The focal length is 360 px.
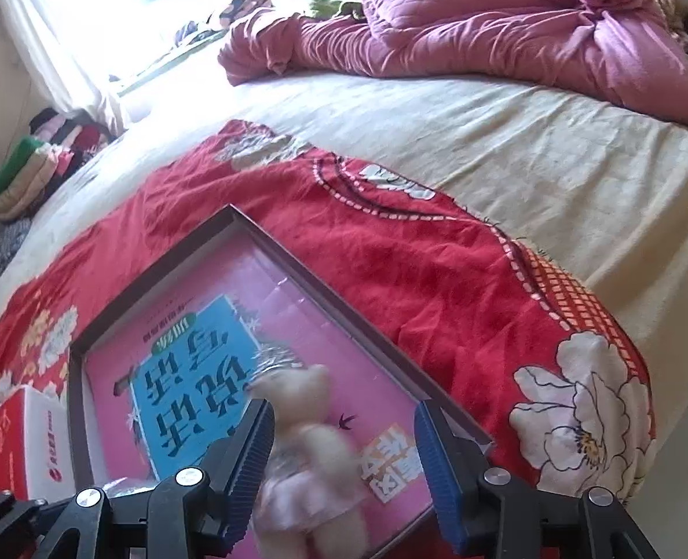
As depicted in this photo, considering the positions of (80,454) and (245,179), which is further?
(245,179)

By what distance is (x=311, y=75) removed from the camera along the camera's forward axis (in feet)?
2.456

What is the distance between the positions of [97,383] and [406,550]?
299mm

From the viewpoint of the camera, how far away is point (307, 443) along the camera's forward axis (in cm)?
14.8

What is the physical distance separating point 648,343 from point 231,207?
34.8 centimetres

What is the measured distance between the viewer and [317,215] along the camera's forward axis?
12.29 inches

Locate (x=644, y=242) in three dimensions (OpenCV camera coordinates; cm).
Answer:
(20.8, -3.2, 18.3)

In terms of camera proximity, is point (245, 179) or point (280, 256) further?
point (245, 179)

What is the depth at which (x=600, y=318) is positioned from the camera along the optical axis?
0.163 meters

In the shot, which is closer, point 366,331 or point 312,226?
point 366,331

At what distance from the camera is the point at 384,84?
54.9cm

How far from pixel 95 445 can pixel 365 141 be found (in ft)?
1.357

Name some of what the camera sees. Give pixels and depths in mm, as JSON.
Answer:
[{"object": "bear", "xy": [308, 463], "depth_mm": 142}, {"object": "bunched pink duvet", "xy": [471, 23], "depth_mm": 426}, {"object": "red cloth", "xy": [471, 295], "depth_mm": 203}]

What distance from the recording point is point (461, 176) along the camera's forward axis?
0.292 metres

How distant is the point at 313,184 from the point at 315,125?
0.223 m

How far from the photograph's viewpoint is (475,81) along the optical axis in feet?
1.459

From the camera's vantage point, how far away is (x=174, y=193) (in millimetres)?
475

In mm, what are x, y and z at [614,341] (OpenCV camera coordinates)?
(149, 30, 153)
